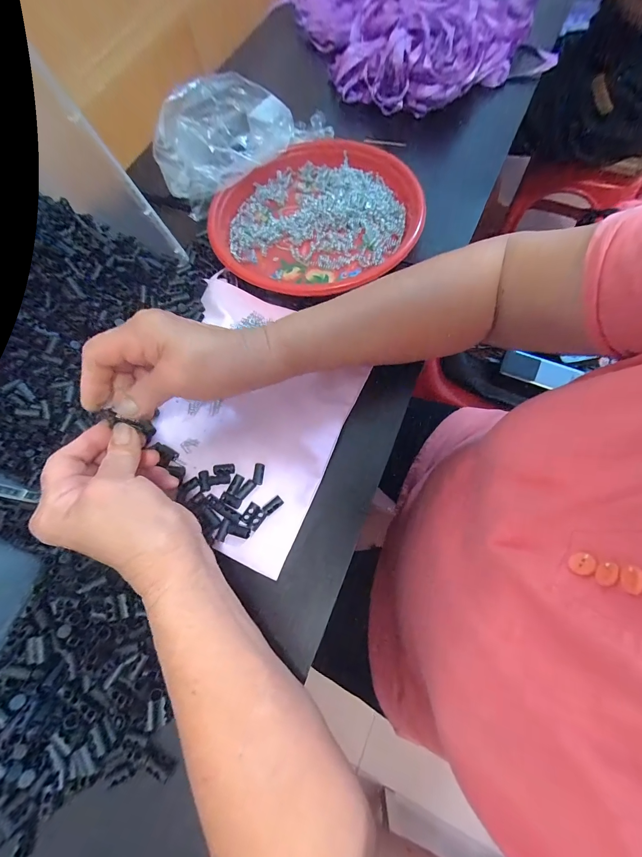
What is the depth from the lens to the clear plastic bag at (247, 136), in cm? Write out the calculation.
Opposite edges: (183, 200), (319, 112)
Actual size parallel to the image plane ≈ 19.6 cm
Size in the image = √((319 - 183)² + (200 - 112)²) = 162 px
Focal length ≈ 330 px
Depth = focal length × actual size / size in the image = 330 × 19.6 / 162 = 39.9 cm
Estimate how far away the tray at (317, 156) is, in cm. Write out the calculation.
Opposite edges: (207, 217), (425, 217)
Actual size parallel to the image plane ≈ 25.1 cm
Size in the image = 425 - 207 = 218 px
Depth = focal length × actual size / size in the image = 330 × 25.1 / 218 = 38.0 cm
